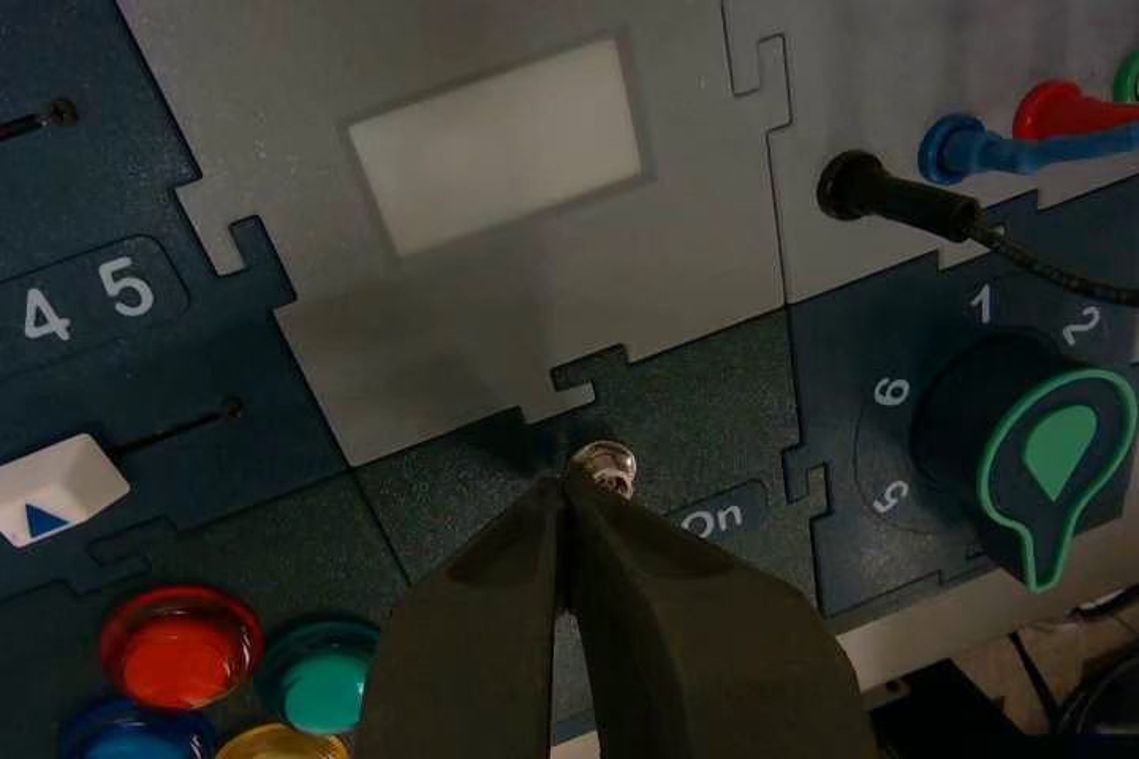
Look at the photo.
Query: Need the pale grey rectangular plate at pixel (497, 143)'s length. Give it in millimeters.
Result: roughly 49 millimeters
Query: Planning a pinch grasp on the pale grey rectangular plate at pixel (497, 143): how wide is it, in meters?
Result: roughly 0.025 meters
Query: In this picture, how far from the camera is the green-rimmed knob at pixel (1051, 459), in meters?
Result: roughly 0.155 meters
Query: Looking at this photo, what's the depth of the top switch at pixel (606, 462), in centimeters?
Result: roughly 15.1 centimeters
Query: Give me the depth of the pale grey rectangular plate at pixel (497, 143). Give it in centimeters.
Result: roughly 12.1 centimeters
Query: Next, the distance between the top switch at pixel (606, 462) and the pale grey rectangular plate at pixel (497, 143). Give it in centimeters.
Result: roughly 7.1 centimeters
